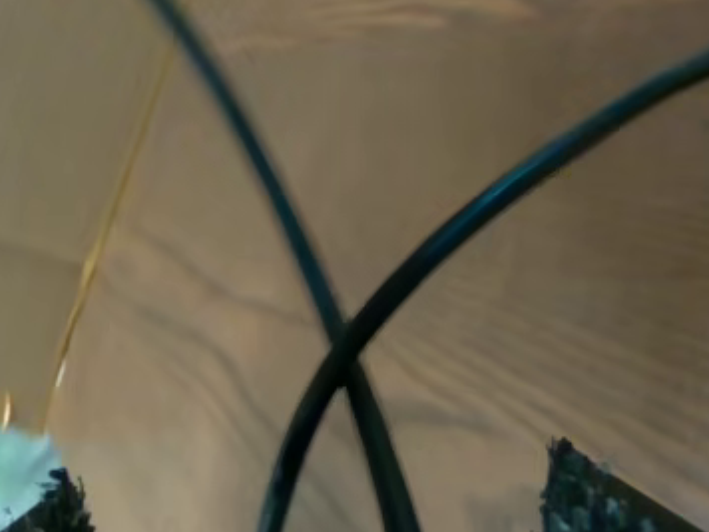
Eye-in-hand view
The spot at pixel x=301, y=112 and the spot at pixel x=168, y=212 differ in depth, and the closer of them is the spot at pixel x=301, y=112.
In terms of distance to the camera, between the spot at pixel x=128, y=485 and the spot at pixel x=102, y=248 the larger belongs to the spot at pixel x=102, y=248.
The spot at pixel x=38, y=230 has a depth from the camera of 674 mm.
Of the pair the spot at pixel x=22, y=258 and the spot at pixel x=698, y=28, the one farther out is the spot at pixel x=22, y=258.
